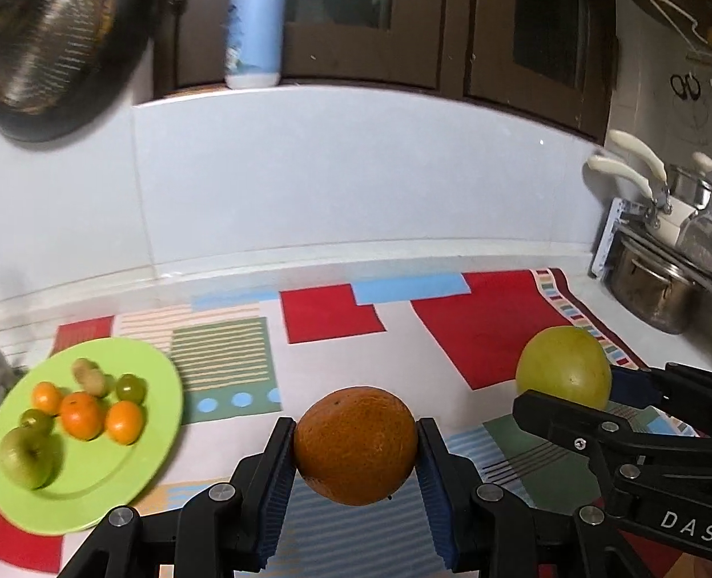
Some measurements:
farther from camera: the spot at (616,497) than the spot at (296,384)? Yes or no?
no
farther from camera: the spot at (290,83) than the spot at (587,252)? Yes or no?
no
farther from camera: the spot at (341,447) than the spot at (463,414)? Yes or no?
no
